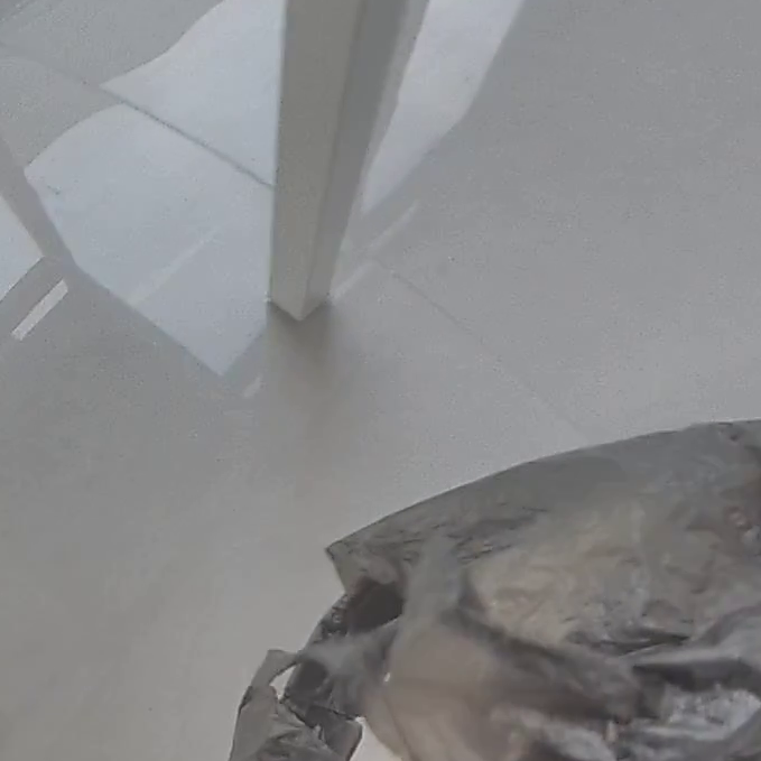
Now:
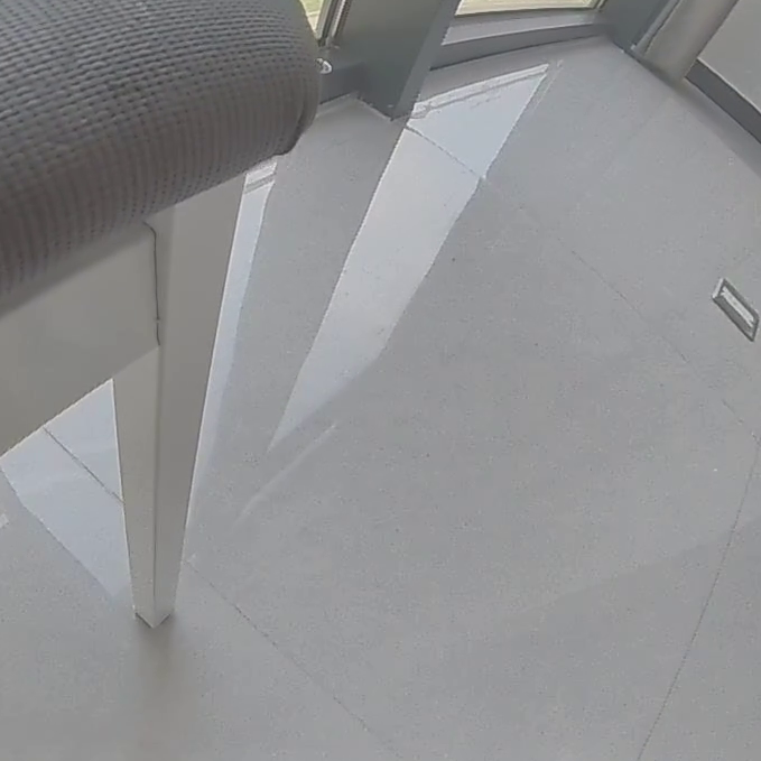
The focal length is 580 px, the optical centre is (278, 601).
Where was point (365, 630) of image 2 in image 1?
[598, 327]
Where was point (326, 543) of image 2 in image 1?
[530, 208]
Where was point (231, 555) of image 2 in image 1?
[400, 221]
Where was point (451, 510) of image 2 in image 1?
[679, 182]
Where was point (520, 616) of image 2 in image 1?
out of view
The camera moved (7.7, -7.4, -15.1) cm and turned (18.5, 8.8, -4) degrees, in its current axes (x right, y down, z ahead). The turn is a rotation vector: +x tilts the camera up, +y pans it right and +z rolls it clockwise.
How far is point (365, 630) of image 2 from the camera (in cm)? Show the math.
In image 1: (598, 327)
Lens distortion: too large to triangulate
Estimated depth: about 53.7 cm
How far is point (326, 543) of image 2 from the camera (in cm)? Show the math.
In image 1: (530, 208)
Lens distortion: too large to triangulate
Estimated depth: about 55.2 cm
